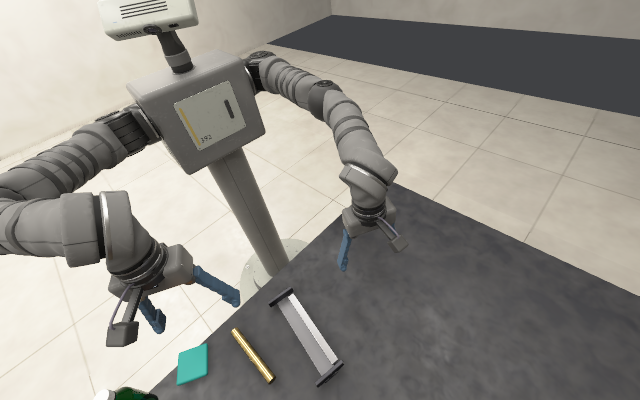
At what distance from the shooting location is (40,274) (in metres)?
2.048

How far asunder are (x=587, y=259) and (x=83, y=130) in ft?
7.689

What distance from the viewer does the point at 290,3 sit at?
5.259 metres

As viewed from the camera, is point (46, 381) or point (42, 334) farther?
point (42, 334)

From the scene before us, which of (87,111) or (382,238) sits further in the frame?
(87,111)

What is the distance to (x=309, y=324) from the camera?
639 millimetres

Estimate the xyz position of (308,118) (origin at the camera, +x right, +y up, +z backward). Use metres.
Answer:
(-0.130, 0.925, -3.085)

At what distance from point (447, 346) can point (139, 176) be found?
307.6cm

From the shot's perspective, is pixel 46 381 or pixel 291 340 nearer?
pixel 291 340

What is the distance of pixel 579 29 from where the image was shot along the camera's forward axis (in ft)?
11.736

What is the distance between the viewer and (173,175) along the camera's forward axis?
105.80 inches

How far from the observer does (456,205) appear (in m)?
1.951

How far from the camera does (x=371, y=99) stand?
10.446 feet

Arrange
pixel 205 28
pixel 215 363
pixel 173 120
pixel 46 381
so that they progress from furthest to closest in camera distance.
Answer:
pixel 205 28 → pixel 46 381 → pixel 173 120 → pixel 215 363

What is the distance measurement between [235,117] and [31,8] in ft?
13.657

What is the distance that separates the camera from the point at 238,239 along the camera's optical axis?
201.5cm

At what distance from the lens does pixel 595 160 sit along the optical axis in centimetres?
206.1

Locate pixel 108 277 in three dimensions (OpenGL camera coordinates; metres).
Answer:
(-1.510, -0.553, -1.941)

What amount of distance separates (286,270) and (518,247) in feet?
2.044

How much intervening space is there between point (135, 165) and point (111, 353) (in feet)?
6.543

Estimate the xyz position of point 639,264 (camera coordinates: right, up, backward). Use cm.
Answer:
(176.2, -35.6, -149.9)

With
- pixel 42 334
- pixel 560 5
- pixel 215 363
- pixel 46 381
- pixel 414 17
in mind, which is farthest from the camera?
pixel 414 17

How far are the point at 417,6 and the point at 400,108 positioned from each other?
3.113 m
